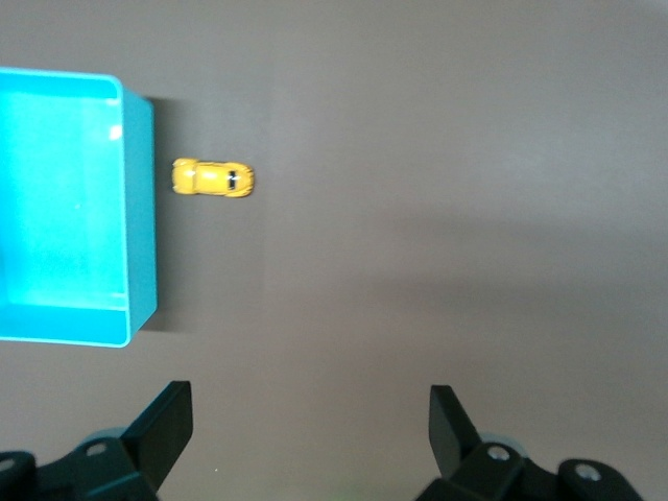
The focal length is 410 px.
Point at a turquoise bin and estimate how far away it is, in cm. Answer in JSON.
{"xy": [77, 213], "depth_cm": 57.1}
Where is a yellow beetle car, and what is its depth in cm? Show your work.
Position in the image: (195, 176)
Endpoints: (172, 175), (252, 180)
Size in the image = √((252 − 172)² + (180 − 175)²) = 80 px
Real size ≈ 10.7 cm
Depth = focal length × real size ÷ size in the image = 410 × 10.7 ÷ 80 = 54.8 cm
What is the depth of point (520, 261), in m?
0.583
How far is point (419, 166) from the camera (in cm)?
55.7
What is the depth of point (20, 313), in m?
0.566
